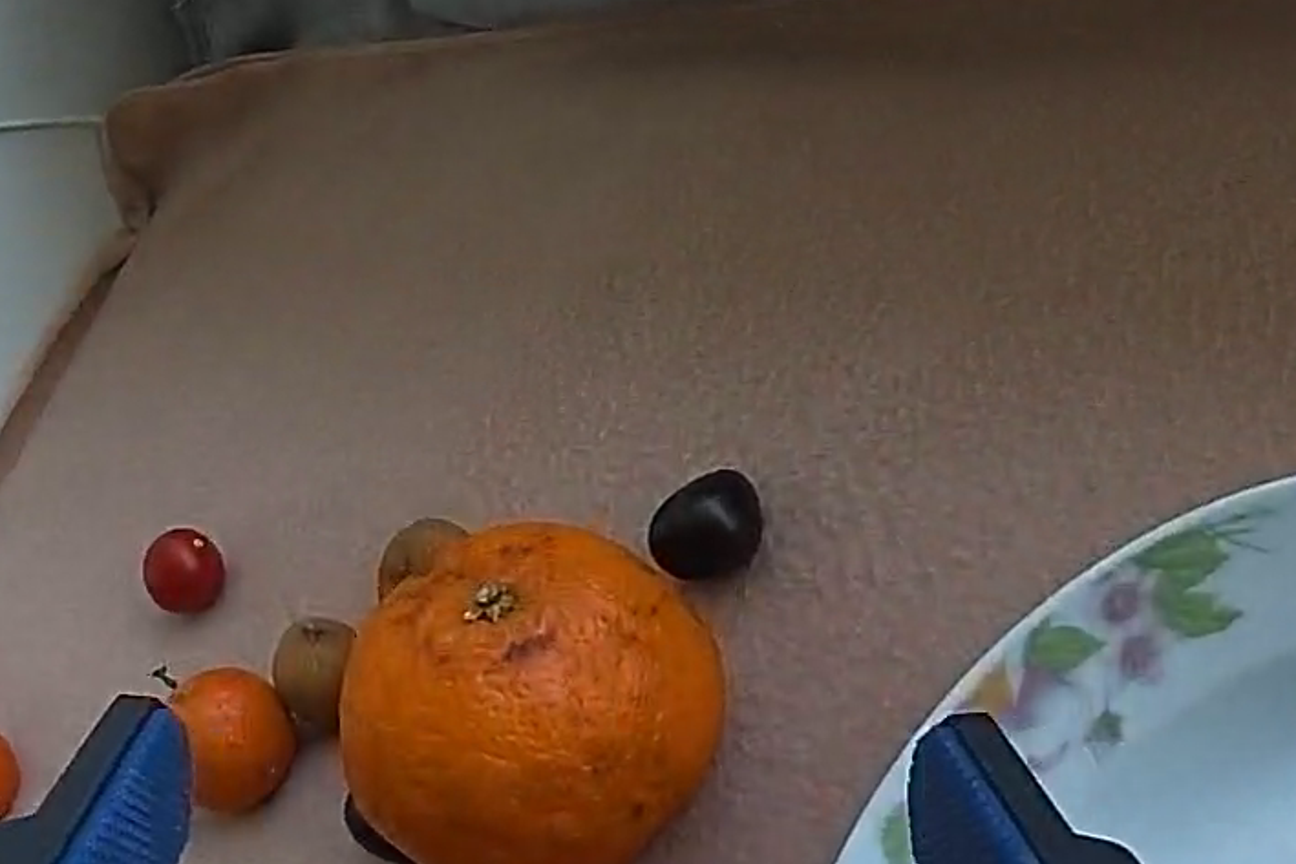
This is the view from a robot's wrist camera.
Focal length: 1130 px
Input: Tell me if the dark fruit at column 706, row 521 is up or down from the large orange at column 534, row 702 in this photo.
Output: up
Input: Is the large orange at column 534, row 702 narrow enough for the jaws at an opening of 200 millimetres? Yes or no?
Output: yes
